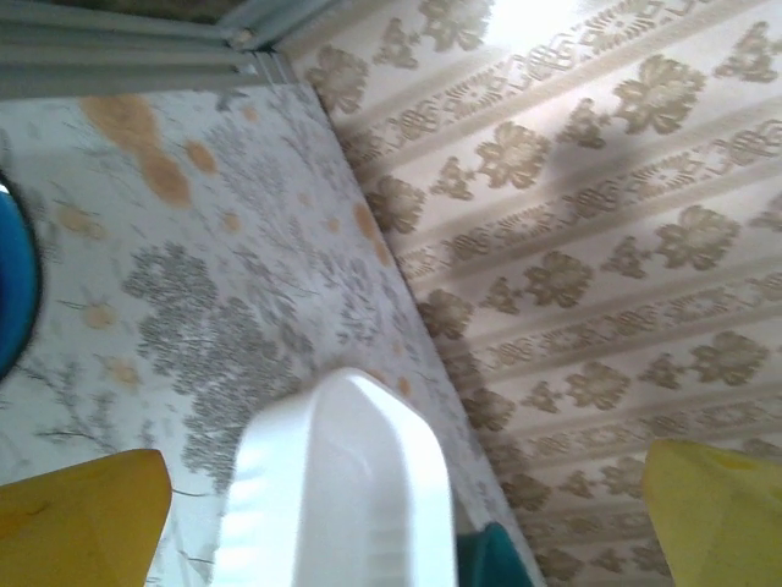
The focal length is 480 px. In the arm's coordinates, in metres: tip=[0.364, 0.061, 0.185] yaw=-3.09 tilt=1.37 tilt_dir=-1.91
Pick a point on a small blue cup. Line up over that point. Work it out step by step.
Small blue cup: pixel (12, 294)
Going straight down, the gripper lands: left of the image
Gap right in the image ~ -0.051 m (measured parallel to the ground, though from here the point appears right of the landing spot)
Gap up in the image ~ 0.042 m
Image right, in the arm's axes = (cos(yaw), sin(yaw)) = (cos(-3.09), sin(-3.09)) = (-0.999, -0.052)
Image up, in the arm's axes = (-sin(yaw), cos(yaw)) = (0.052, -0.999)
Move = gap right * image right + gap up * image up = -0.051 * (-0.999, -0.052) + 0.042 * (0.052, -0.999) = (0.053, -0.039) m
Target = tip + move = (0.364, 0.061) + (0.053, -0.039) = (0.417, 0.022) m
Distance to move = sqrt(0.053**2 + (-0.039)**2) = 0.066 m
Lined up already (within 0.02 m)? 0.066 >= 0.02, so no
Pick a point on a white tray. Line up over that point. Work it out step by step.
White tray: pixel (342, 488)
Going straight down, the gripper lands: left of the image
Gap right in the image ~ 0.200 m
Gap up in the image ~ 0.073 m
Image right, in the arm's axes = (cos(yaw), sin(yaw)) = (cos(-3.09), sin(-3.09)) = (-0.999, -0.052)
Image up, in the arm's axes = (-sin(yaw), cos(yaw)) = (0.052, -0.999)
Move = gap right * image right + gap up * image up = 0.200 * (-0.999, -0.052) + 0.073 * (0.052, -0.999) = (-0.196, -0.083) m
Target = tip + move = (0.364, 0.061) + (-0.196, -0.083) = (0.168, -0.022) m
Distance to move = sqrt((-0.196)**2 + (-0.083)**2) = 0.213 m
Lined up already (within 0.02 m)? 0.213 >= 0.02, so no
